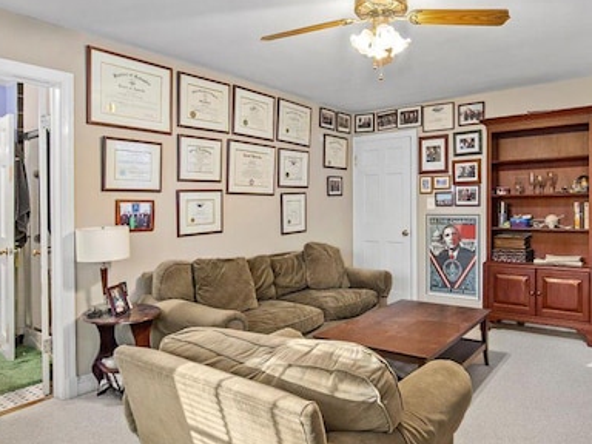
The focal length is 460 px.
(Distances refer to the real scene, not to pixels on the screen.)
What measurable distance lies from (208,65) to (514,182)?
3.27 meters

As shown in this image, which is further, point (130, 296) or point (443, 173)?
point (443, 173)

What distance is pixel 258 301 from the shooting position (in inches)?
164

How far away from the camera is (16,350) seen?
435 cm

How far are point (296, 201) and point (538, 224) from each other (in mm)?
2557

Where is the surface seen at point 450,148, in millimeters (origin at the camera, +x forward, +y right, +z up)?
(4997, 1777, 837)

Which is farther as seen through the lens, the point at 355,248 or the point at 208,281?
the point at 355,248

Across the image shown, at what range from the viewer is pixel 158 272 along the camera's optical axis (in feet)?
11.8

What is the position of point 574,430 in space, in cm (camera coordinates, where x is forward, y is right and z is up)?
(245, 158, -118)

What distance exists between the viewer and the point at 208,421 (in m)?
1.42

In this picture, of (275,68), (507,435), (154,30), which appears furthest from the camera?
(275,68)

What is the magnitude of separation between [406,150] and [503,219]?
4.67 feet

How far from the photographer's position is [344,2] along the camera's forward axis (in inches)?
102

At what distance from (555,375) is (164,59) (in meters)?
3.91

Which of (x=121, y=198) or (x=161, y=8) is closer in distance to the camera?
(x=161, y=8)

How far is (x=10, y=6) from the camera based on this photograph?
2.91 meters

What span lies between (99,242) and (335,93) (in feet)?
9.32

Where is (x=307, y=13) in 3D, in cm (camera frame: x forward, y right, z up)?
(278, 8, 129)

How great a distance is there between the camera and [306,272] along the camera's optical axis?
468 centimetres

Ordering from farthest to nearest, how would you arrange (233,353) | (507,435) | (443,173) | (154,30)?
1. (443,173)
2. (154,30)
3. (507,435)
4. (233,353)

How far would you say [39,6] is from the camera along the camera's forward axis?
2884 mm

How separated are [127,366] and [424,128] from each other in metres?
4.41

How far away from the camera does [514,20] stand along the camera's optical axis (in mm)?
2804
